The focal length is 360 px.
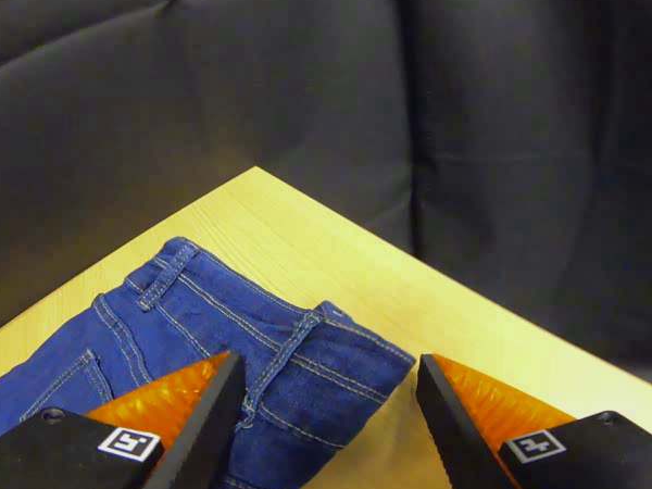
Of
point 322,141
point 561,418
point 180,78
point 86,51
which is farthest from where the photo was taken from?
point 322,141

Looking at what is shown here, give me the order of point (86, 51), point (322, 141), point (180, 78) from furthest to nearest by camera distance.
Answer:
point (322, 141) → point (180, 78) → point (86, 51)

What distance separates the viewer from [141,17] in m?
0.166

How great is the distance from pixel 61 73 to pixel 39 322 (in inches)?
9.94

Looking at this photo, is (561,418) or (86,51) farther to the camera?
(86,51)

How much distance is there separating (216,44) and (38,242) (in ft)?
0.782

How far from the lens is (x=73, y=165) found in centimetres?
20.7

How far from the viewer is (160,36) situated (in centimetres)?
18.7

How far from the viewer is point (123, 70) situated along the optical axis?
0.612ft

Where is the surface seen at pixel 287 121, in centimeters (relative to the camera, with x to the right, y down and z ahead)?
(-3.9, -14.0, 32.8)

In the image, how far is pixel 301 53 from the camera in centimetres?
27.8

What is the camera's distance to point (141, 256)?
28.5 cm

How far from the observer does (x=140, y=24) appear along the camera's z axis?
0.556 ft

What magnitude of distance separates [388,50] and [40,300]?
0.495 m

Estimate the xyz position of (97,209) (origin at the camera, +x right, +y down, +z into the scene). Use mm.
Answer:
(-193, -30, 246)

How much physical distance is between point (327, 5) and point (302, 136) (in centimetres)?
16.0

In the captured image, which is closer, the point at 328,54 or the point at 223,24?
the point at 223,24

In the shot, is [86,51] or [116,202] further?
[116,202]

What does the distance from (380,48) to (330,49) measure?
76 millimetres

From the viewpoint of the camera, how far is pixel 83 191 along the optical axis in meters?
0.227

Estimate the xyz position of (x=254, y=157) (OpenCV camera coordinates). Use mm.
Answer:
(-72, -99, 333)

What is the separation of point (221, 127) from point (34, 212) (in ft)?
0.603

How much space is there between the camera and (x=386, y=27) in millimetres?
315
